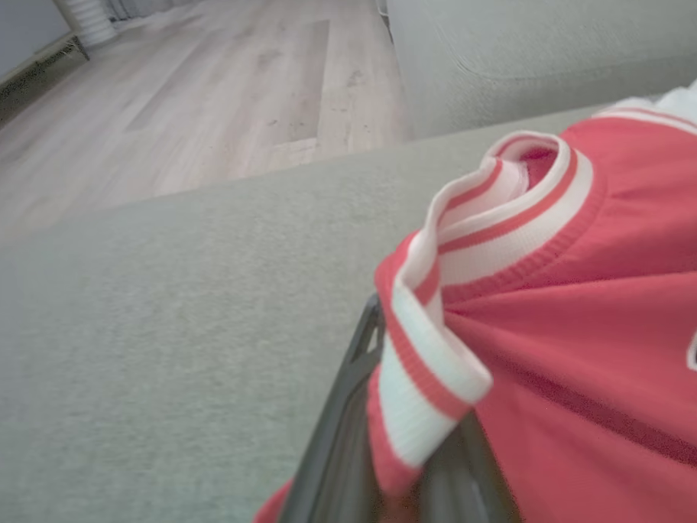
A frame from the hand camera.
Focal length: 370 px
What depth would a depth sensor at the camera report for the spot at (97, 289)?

Approx. 0.209 m.

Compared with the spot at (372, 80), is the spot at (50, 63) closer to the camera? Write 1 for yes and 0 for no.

0

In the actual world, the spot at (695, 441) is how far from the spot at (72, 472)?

Approx. 0.185 m.

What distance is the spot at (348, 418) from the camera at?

Approx. 0.066 m.

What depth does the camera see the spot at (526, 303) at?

Approx. 0.096 m.

